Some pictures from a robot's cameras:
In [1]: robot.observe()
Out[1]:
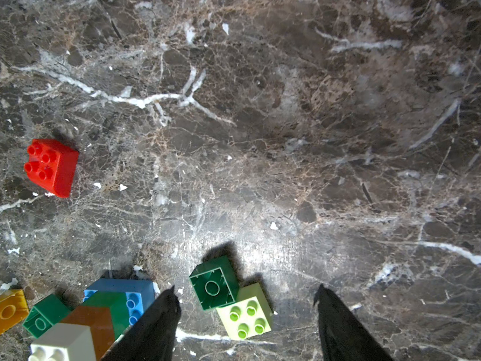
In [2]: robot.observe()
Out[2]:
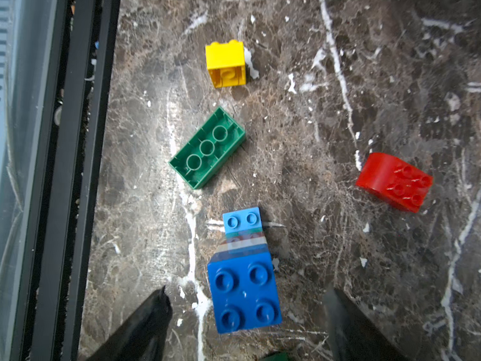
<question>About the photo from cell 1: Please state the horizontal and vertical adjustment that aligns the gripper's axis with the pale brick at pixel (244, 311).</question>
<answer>0.001 m left and 0.092 m down.</answer>
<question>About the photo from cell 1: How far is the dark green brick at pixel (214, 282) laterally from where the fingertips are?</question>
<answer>0.027 m left.</answer>
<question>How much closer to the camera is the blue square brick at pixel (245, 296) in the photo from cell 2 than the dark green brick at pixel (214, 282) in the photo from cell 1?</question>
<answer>0.080 m.</answer>
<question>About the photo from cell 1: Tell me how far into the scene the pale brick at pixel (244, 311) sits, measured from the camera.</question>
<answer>About 0.184 m.</answer>
